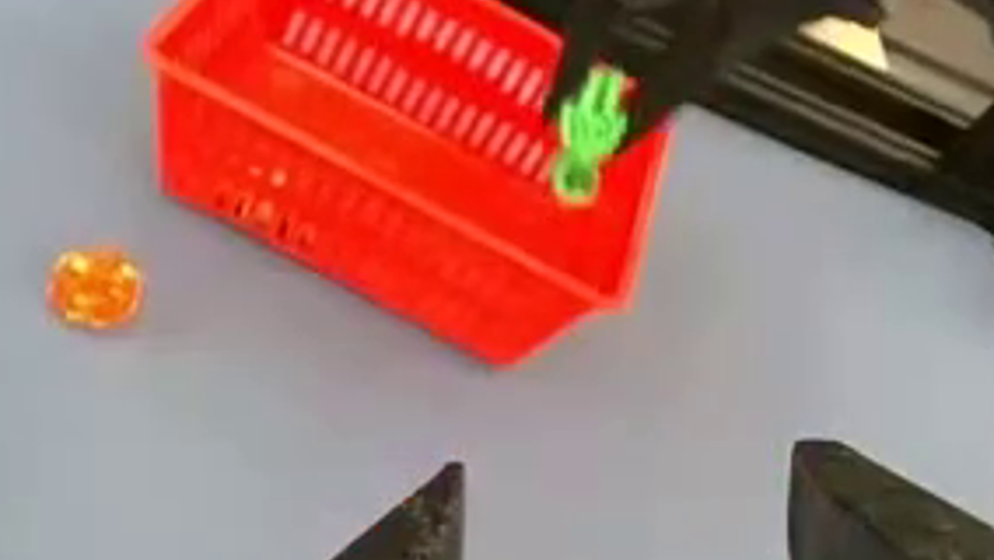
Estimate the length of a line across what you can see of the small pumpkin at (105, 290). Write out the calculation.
Physical span ~ 2.6 cm
Opposite edges: (47, 290), (145, 290)
Span in pixels = 145 - 47 = 98 px
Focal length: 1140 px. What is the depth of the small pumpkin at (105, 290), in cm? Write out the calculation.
Depth = focal length * physical span / span in pixels = 1140 * 2.6 / 98 = 30.2 cm
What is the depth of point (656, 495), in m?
0.35
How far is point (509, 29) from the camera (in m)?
0.38
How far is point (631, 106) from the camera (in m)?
0.28
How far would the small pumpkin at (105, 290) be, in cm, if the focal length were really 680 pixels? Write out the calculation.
Depth = focal length * physical span / span in pixels = 680 * 2.6 / 98 = 18.0 cm
